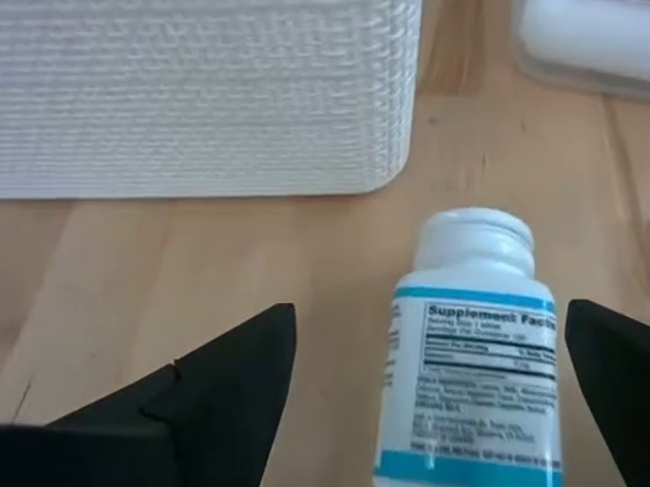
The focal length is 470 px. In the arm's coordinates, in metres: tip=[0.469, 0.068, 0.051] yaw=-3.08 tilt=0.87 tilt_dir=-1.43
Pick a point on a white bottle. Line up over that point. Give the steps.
White bottle: at (469, 430)
Where the gripper would land: (442, 355)
Offset right in the picture ≈ 0.006 m
Offset up in the picture ≈ -0.019 m
Picture right, in the arm's axes = (cos(yaw), sin(yaw)) = (cos(-3.08), sin(-3.08)) = (-0.998, -0.062)
Picture up, in the arm's axes = (-sin(yaw), cos(yaw)) = (0.062, -0.998)
Move = offset right · picture right + offset up · picture up = 0.006 · (-0.998, -0.062) + (-0.019) · (0.062, -0.998) = (-0.007, 0.019) m
Goal = tip + move = (0.469, 0.068) + (-0.007, 0.019) = (0.462, 0.087) m
Distance to move = √((-0.007)² + 0.019²) = 0.02025 m
Lined up before the move (within 0.02 m)? 0.02025 ≥ 0.02, so no
